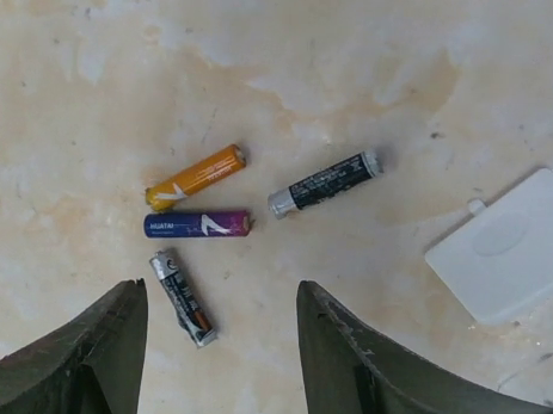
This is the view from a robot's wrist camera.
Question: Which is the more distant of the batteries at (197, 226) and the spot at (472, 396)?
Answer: The batteries at (197, 226)

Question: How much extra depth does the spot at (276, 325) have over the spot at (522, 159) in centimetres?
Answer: Approximately 3.3 cm

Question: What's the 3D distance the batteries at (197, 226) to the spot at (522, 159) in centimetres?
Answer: Approximately 11.6 cm

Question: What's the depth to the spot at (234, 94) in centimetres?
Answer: Approximately 19.8 cm

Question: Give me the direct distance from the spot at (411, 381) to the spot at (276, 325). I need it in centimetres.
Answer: Approximately 13.3 cm

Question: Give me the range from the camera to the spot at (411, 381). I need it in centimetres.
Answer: Approximately 8.0 cm

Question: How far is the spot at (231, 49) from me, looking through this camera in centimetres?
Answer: Approximately 19.5 cm

